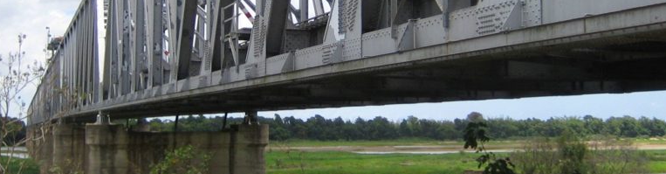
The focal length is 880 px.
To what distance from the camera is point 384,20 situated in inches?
471

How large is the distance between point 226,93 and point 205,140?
13.1m

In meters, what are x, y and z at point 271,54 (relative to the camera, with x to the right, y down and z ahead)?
(-1.08, -0.56, 15.42)

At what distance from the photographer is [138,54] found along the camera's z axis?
2739cm

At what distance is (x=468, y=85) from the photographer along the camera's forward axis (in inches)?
644

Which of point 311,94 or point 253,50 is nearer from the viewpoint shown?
point 253,50

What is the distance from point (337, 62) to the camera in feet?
40.6

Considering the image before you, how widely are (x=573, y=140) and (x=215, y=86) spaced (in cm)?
780

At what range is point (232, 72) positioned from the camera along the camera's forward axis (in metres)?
17.4

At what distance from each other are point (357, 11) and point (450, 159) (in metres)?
68.5

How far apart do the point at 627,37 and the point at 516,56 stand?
7.81 ft

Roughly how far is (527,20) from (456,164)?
61.1 meters

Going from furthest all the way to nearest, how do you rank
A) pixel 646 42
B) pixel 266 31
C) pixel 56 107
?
1. pixel 56 107
2. pixel 266 31
3. pixel 646 42

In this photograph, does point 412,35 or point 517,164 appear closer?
point 412,35

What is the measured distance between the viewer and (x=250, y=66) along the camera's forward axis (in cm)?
1607

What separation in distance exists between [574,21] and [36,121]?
214 ft

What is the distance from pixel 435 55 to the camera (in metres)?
9.91

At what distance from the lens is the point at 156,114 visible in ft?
130

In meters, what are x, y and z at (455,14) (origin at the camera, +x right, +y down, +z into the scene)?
(1.34, -0.80, 9.69)

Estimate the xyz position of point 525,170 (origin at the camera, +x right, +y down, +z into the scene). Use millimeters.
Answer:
(4108, 1774, 18816)

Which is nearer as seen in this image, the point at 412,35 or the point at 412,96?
the point at 412,35

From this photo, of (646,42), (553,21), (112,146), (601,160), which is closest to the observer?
(553,21)

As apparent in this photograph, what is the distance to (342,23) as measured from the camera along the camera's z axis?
12319 mm
